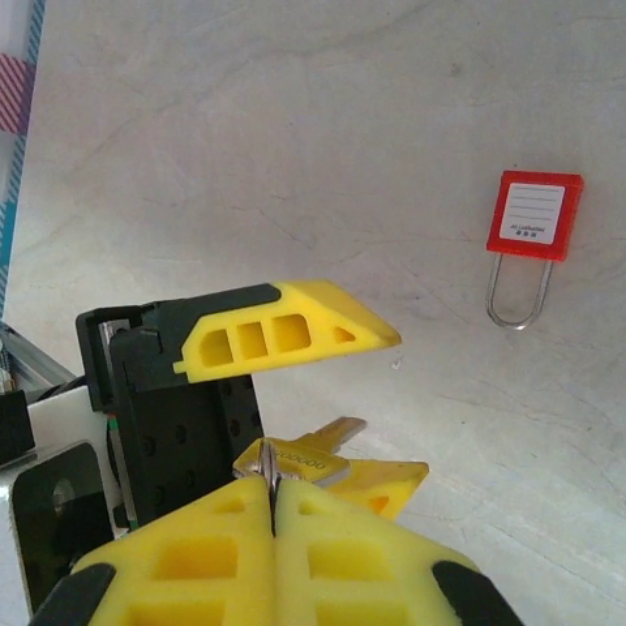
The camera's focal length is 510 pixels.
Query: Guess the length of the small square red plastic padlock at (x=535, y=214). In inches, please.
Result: 3 inches.
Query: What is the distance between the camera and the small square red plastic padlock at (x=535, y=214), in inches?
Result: 11 inches.
